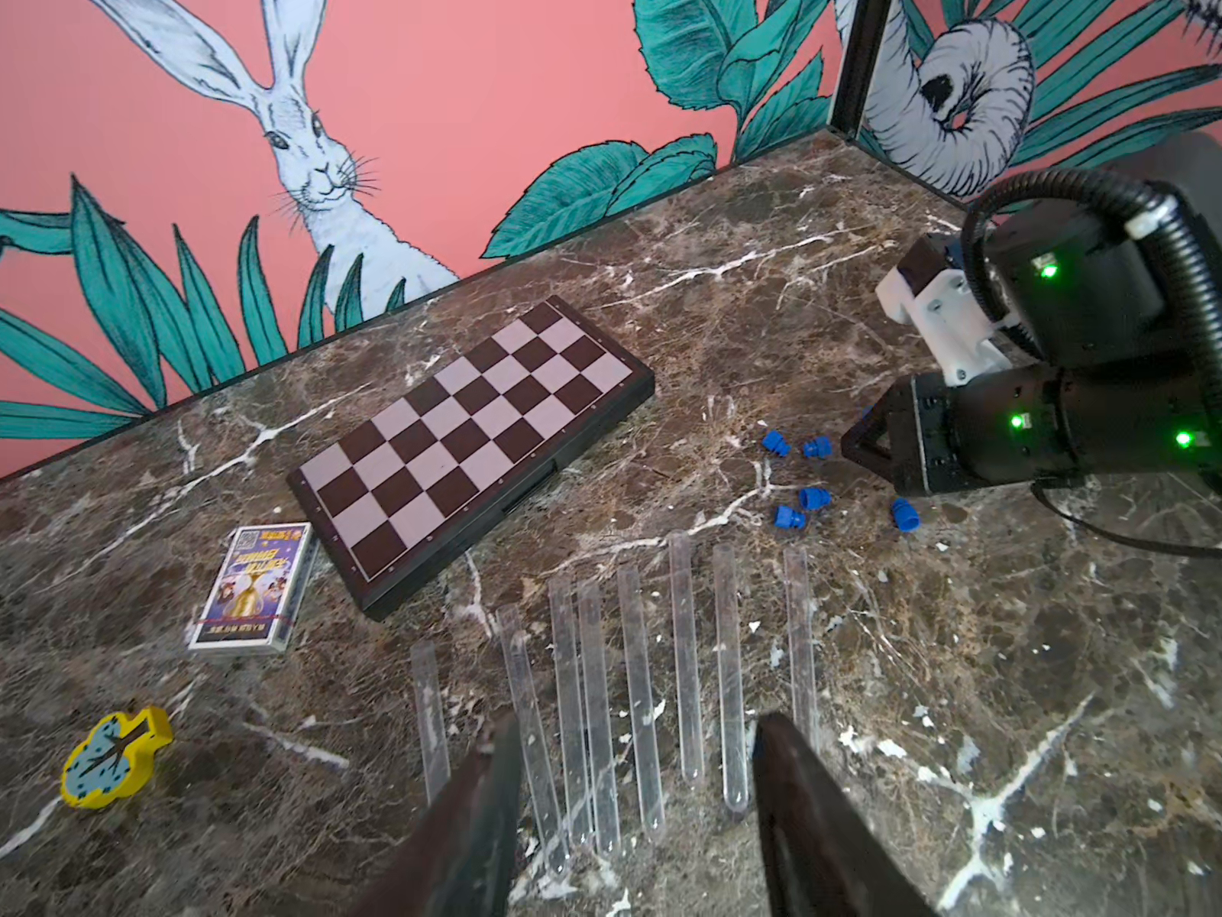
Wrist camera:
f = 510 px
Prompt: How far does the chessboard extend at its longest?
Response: About 28 cm.

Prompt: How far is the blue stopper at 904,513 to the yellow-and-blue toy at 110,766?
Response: I get 55 cm.

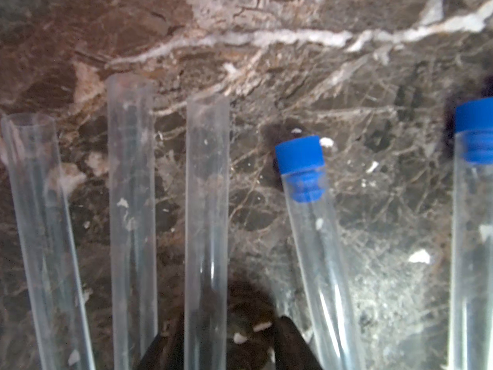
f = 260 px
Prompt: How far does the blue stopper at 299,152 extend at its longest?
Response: About 2 cm.

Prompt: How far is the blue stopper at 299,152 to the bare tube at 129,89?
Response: I get 7 cm.

